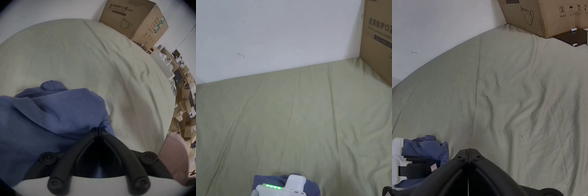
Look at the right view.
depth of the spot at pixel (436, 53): 99.9 centimeters
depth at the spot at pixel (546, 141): 23.8 centimeters
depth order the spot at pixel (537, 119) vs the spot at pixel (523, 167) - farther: the spot at pixel (537, 119)
